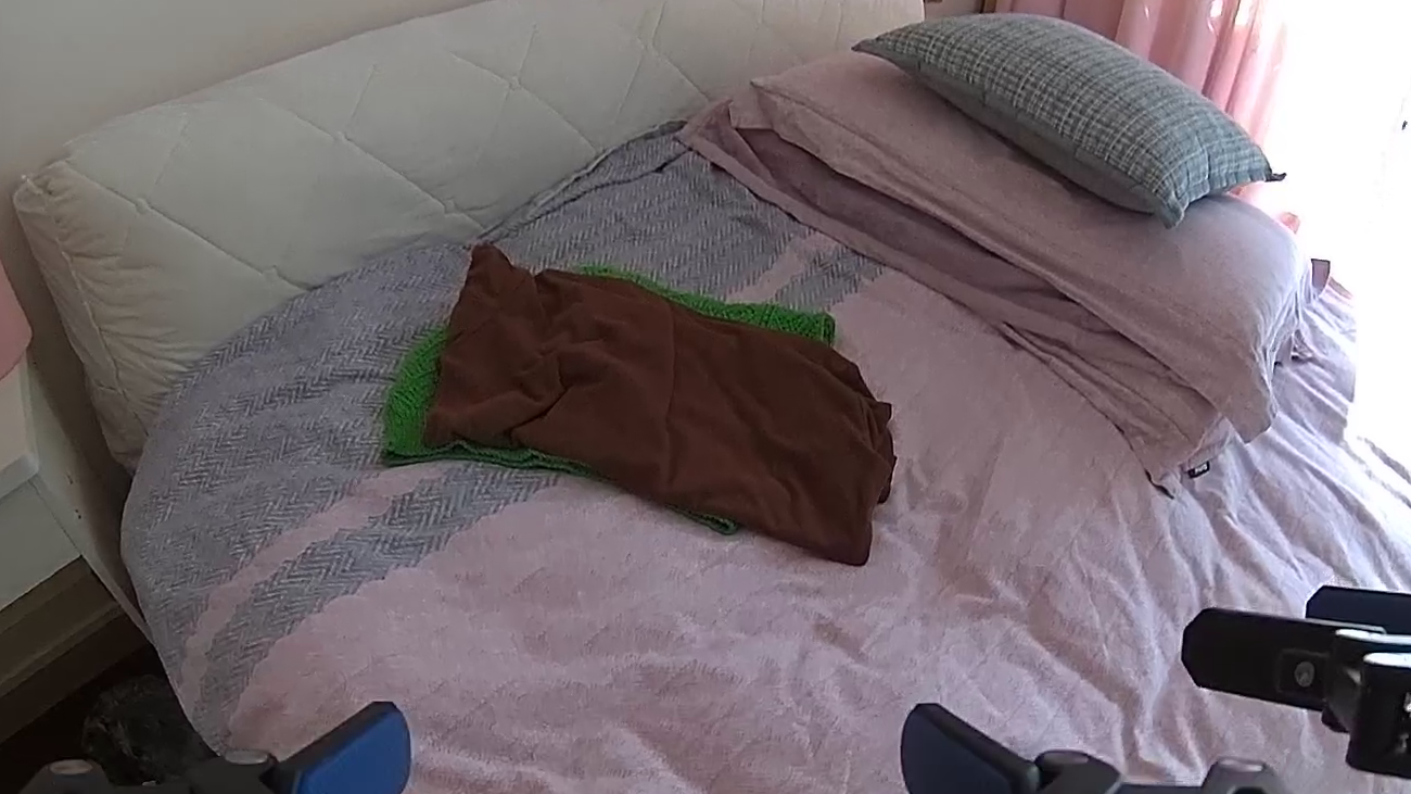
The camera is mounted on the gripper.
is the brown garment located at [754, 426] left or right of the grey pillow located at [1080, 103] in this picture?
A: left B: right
A: left
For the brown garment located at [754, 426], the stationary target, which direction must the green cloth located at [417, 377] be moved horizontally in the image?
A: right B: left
A: right
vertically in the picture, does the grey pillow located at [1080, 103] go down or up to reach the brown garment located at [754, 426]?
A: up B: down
B: down
